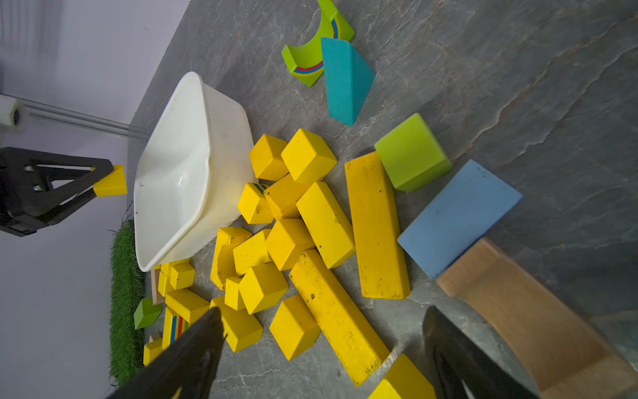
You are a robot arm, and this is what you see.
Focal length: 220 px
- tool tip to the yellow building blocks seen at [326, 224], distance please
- 9 centimeters.
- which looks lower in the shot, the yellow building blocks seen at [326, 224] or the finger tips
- The finger tips.
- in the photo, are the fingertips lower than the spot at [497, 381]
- No.
